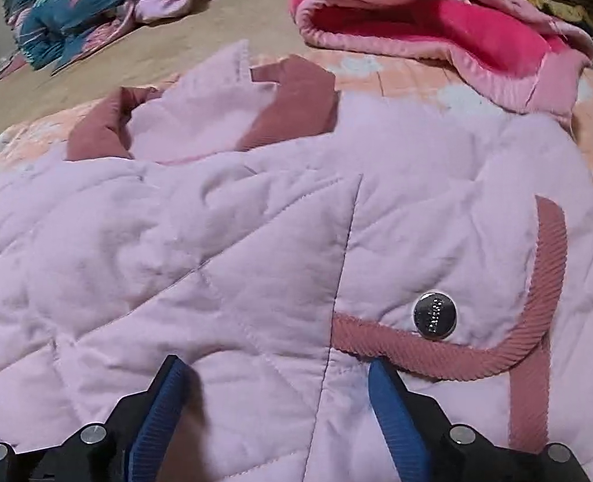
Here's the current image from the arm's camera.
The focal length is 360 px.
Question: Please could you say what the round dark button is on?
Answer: The round dark button is on the trimmed flap of the quilted garment.

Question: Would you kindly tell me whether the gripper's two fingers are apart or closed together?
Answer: Apart

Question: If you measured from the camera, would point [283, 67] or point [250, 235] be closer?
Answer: point [250, 235]

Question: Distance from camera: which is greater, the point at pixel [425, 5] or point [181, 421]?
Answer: the point at pixel [425, 5]

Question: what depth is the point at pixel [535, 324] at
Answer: 86mm

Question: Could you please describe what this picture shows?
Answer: A light pink quilted garment with darker ribbed trim lies spread out in front of two gripper fingers, with other fabric items behind it.

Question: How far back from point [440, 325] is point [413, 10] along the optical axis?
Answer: 288mm

